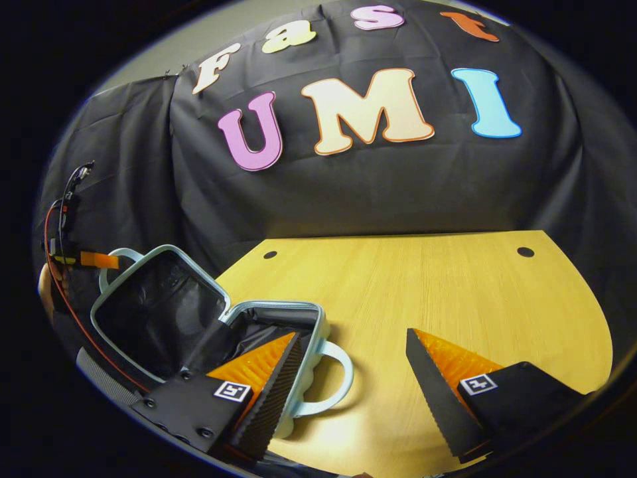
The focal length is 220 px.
Distance, point (265,239) to the yellow wooden table seen at (456,299)? A rough figure will do.

~758 mm.

Is it the yellow wooden table seen at (456,299) or point (338,259) that's farther from the camera?

Point (338,259).

Point (215,269) and point (329,119): which one is nearer to the camera?

Point (329,119).

Camera distance of point (265,239)? A rough figure will do.

~895 mm.

Tell me the distance between the camera and point (310,386). A rough figure will do.

~280 mm.

From where the camera stands, is point (280,314) or point (328,398) closer?

Point (328,398).

